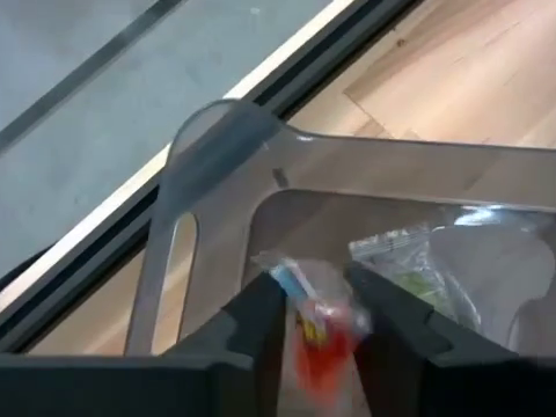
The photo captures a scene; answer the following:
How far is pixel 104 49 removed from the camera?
4.510ft

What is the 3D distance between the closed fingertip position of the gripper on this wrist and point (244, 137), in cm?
6.1

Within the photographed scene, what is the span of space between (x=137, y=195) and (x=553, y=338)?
22.0cm

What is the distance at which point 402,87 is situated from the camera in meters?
0.208

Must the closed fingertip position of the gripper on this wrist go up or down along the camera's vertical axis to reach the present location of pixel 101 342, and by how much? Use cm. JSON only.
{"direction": "down", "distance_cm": 5.5}

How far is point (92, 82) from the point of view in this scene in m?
1.345

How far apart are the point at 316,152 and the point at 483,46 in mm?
111

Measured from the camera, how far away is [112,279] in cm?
21.7

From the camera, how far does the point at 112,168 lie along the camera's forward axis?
1.234m

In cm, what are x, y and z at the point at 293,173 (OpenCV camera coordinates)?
(0.8, -1.9, 20.1)

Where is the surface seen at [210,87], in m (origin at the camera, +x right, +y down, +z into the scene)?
(-0.227, -0.405, 1.259)

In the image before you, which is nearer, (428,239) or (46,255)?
(428,239)

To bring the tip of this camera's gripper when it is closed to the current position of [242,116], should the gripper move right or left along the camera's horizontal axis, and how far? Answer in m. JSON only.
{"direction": "left", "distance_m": 0.024}

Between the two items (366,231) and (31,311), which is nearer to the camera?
(366,231)

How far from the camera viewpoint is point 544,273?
6.57 inches

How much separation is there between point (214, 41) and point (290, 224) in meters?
1.285

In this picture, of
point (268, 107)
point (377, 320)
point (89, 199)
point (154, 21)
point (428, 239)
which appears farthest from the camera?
point (154, 21)

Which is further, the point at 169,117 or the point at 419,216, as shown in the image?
the point at 169,117

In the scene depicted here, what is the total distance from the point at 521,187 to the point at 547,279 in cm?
4.6

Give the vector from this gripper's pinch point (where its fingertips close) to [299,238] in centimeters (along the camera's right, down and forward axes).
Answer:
(0.0, -0.5, 8.2)

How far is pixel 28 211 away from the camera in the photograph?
48.92 inches

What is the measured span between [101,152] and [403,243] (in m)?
1.279

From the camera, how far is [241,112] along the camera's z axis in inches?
5.25

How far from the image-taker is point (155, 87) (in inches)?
50.99

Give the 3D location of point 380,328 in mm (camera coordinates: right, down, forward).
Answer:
(21, 25, 77)

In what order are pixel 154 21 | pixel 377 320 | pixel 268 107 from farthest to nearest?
pixel 154 21 → pixel 268 107 → pixel 377 320

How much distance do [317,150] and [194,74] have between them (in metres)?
1.201
